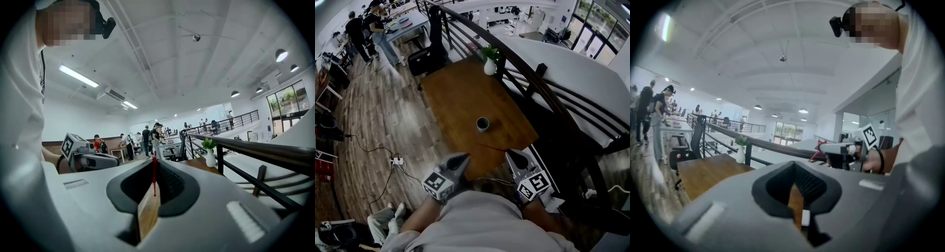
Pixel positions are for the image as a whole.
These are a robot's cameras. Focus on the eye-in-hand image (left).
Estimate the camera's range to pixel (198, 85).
Its depth is about 13.3 feet.
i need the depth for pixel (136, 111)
It's 17.4 feet away.
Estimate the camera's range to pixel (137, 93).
12.2 feet, roughly.
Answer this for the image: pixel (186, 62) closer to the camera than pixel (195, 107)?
Yes.
